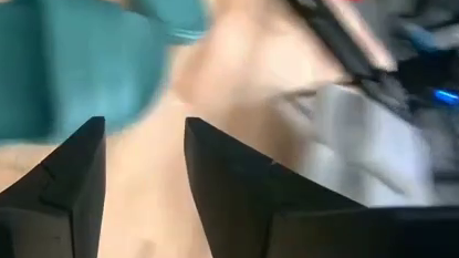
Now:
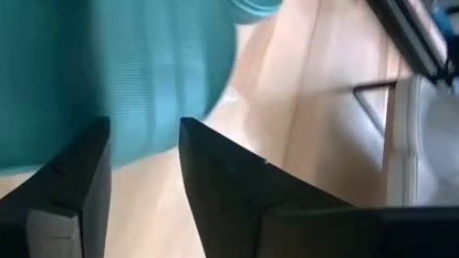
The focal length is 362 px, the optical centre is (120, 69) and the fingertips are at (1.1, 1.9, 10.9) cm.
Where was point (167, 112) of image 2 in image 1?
[104, 107]
